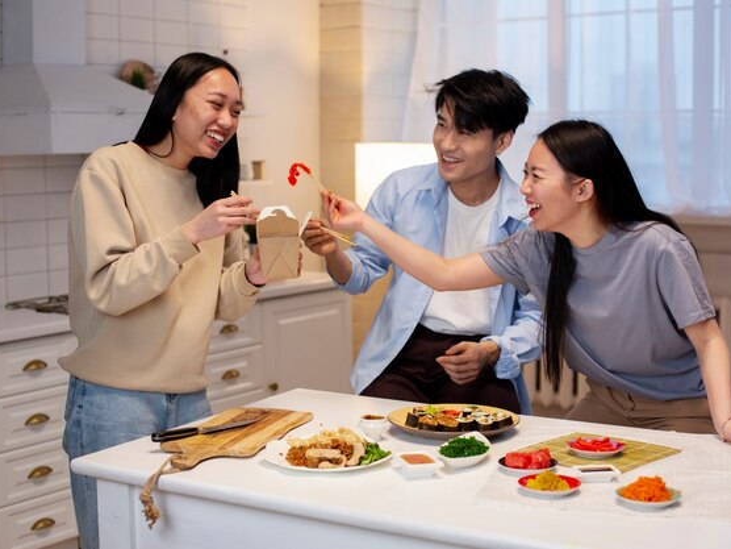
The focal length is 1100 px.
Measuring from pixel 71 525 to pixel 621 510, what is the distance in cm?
250

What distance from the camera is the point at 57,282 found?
14.2 feet

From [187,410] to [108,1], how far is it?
7.73ft

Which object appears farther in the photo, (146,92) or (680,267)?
(146,92)

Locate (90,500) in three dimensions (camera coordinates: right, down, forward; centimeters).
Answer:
(-64, 53, 258)

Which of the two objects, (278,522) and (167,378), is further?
(167,378)

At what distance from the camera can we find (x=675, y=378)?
8.84 feet

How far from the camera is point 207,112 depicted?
2667 mm

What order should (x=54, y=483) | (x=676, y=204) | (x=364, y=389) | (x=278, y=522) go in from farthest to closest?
(x=676, y=204) → (x=54, y=483) → (x=364, y=389) → (x=278, y=522)

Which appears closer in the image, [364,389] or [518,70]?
[364,389]

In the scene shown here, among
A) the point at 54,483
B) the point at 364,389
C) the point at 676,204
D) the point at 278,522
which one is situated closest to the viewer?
the point at 278,522

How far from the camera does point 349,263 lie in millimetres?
3049

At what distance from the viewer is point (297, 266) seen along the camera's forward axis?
2.65m

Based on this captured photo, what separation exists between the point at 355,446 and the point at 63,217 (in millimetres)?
2488

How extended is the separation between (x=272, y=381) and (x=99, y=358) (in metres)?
2.07

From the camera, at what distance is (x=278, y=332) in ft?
15.3

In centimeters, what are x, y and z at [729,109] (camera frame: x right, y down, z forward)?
(147, -66, 446)

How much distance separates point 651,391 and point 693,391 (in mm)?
106

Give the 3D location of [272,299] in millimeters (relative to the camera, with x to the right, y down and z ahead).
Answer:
(-389, 105, 4624)

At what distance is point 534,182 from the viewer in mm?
2654

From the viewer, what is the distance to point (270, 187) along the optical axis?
5.26m

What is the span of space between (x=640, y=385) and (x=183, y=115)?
1.30 m

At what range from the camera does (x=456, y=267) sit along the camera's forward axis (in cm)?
284
